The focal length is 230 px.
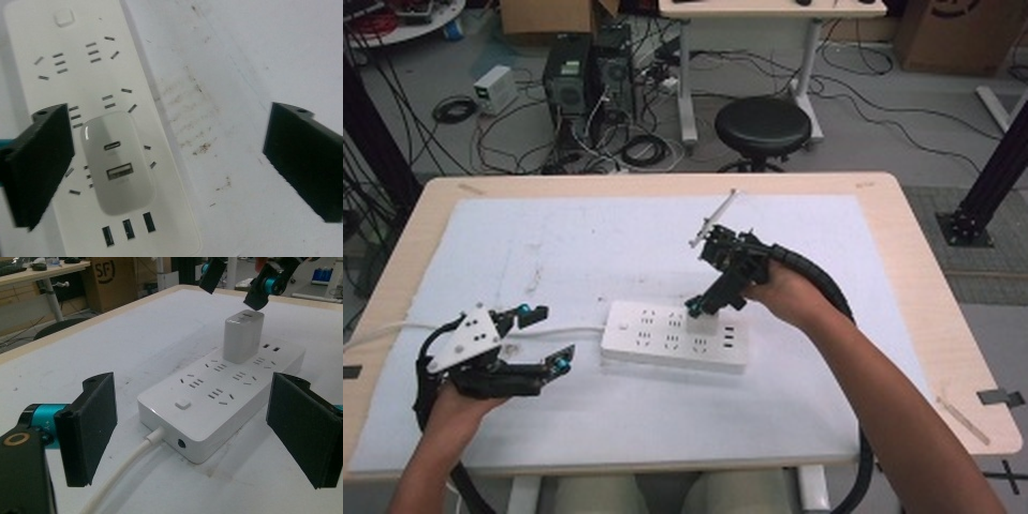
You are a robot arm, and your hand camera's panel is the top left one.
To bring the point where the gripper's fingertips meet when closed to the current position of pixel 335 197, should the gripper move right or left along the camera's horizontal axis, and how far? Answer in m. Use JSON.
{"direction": "right", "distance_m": 0.051}

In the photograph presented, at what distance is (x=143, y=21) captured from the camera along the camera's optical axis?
20.4cm

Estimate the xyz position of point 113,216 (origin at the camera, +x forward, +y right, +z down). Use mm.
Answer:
(149, -38, 58)

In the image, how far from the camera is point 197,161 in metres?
0.189

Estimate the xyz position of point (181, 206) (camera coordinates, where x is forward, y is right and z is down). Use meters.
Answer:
(0.154, 0.006, 0.051)

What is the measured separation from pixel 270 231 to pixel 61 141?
0.561ft

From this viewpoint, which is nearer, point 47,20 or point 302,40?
point 47,20

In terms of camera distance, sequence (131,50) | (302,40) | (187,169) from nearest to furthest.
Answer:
1. (131,50)
2. (187,169)
3. (302,40)

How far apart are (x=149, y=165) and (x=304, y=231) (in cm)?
13.3

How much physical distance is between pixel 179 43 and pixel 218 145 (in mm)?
93

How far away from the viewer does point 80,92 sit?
0.160 m

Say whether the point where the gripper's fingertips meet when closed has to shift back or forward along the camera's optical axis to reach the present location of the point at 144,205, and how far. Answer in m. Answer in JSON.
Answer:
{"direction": "forward", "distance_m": 0.039}

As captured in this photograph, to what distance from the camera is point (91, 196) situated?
0.150m

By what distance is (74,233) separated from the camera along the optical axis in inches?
5.72

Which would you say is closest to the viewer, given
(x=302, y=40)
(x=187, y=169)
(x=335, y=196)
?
(x=335, y=196)

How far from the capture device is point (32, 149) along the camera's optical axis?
0.071 m

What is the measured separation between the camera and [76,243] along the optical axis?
0.144 m

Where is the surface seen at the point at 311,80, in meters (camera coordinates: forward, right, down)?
(0.208, 0.118, -0.041)

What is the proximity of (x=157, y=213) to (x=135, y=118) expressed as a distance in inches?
2.56

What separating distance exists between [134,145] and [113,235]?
6.0 centimetres

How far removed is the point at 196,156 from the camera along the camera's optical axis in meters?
0.190

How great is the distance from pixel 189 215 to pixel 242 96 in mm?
107

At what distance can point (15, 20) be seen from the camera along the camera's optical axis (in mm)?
163

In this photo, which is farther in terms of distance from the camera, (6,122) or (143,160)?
(6,122)

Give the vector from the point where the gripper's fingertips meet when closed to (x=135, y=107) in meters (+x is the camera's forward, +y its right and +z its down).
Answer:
(0.049, -0.023, -0.021)

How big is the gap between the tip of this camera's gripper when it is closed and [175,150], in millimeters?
77

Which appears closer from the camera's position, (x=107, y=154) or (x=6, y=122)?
(x=107, y=154)
